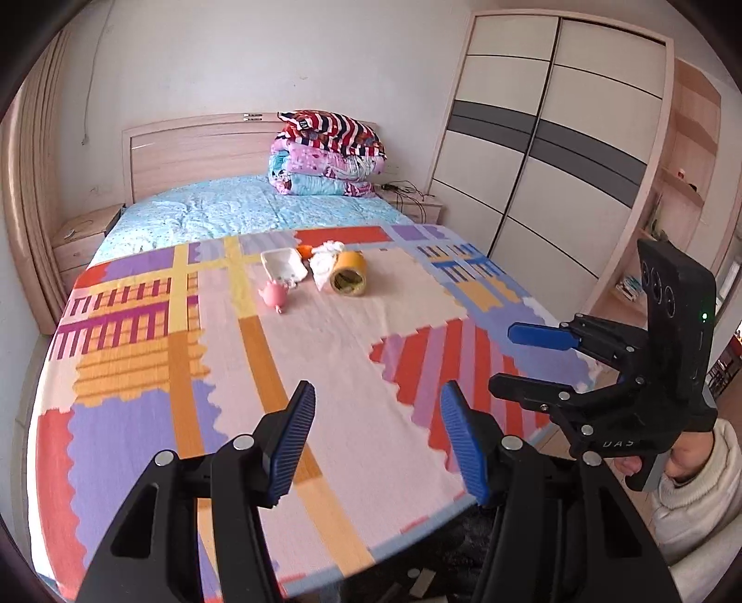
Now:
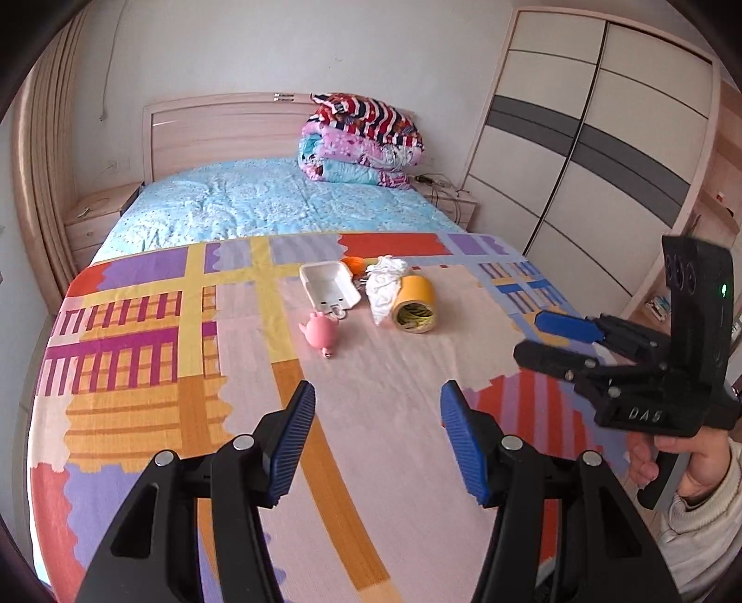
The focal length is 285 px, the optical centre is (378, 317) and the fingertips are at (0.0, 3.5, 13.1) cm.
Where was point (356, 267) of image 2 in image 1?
[306, 253]
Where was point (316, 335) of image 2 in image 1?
[271, 297]
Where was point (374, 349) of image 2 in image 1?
[317, 307]
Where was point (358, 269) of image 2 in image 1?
[307, 253]
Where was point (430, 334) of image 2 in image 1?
[364, 296]
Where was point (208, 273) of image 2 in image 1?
[191, 264]
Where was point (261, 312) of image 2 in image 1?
[232, 287]
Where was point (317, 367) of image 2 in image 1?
[272, 319]
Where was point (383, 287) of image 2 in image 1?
[323, 261]
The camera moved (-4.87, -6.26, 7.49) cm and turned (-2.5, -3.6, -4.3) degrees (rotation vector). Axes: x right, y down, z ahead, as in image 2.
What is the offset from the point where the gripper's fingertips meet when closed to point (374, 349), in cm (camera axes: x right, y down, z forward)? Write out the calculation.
In image 1: (317, 307)
Lens distortion: small
Without the rotation = (317, 307) rotated by (2.5, 3.6, 4.3) degrees = (337, 291)
Shift in y = 291 - 349 = -58 px
Pixels from centre = 291 - 317 = -26 px
Depth = (focal length × move down - pixels from centre × move ahead) / shift = (285 × (-6.26) - (-26) × 7.49) / (-58) = (-1784.1 - (-194.74)) / (-58) = -1589.36 / (-58) = 27.4 cm
Right of the camera = (x - centre x) × depth / focal length = (374 - 378) × 27.4 / 285 = -0.4 cm
Down from the camera = (y - centre y) × depth / focal length = (349 - 317) × 27.4 / 285 = 3.1 cm
Offset = (right, down, depth) - fingertips = (-0.4, 3.1, 27.4) - (0.0, 3.5, 13.1) = (-0.4, -0.4, 14.3) cm
Between the fingers? no
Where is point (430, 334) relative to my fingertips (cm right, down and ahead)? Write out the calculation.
In image 1: (364, 296)
Lens distortion: small
Without the rotation = (364, 296) rotated by (2.5, 3.6, 4.3) degrees = (384, 283)
Shift in y = 283 - 334 = -51 px
Pixels from centre = 283 - 317 = -34 px
Depth = (focal length × move down - pixels from centre × move ahead) / shift = (285 × (-6.26) - (-34) × 7.49) / (-51) = (-1784.1 - (-254.66)) / (-51) = -1529.44 / (-51) = 30.0 cm
Right of the camera = (x - centre x) × depth / focal length = (430 - 378) × 30.0 / 285 = 5.5 cm
Down from the camera = (y - centre y) × depth / focal length = (334 - 317) × 30.0 / 285 = 1.8 cm
Offset = (right, down, depth) - fingertips = (5.5, 1.8, 30.0) - (0.0, 3.5, 13.1) = (5.5, -1.7, 16.9) cm
Between the fingers? no
